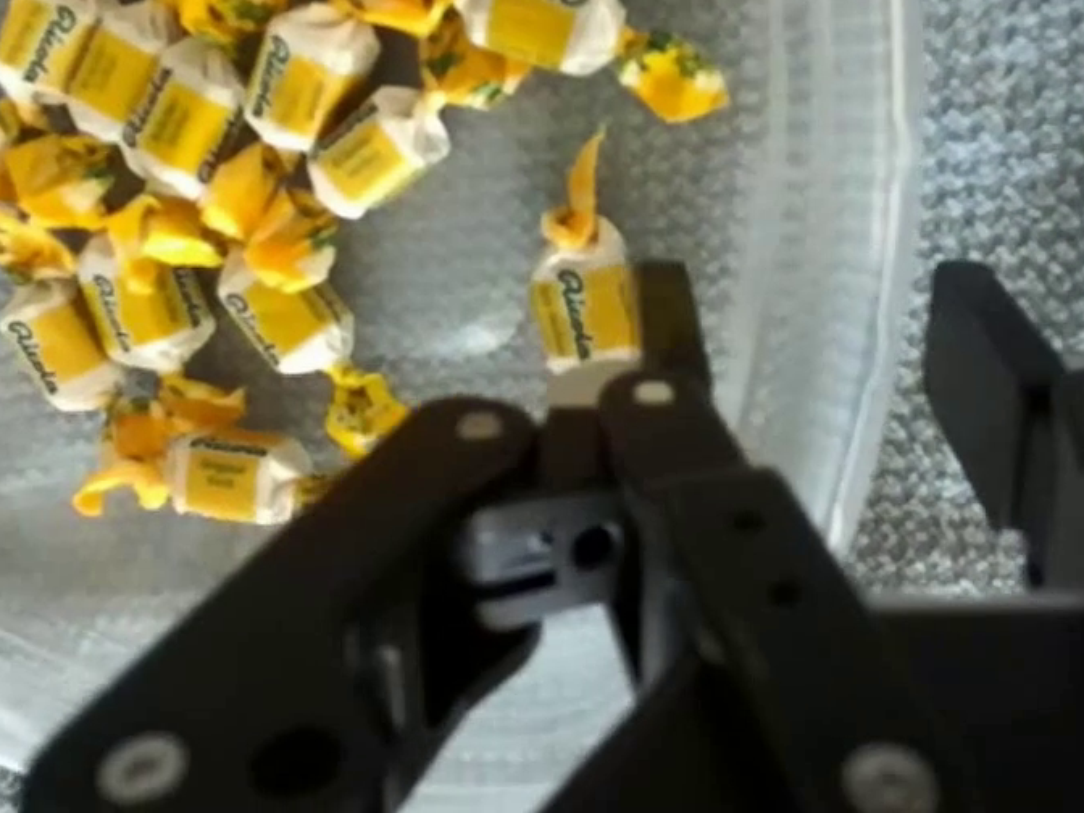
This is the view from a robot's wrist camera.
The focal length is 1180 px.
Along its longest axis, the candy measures 2.3cm.
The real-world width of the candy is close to 1.5cm.
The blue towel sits 18.0cm from the camera.
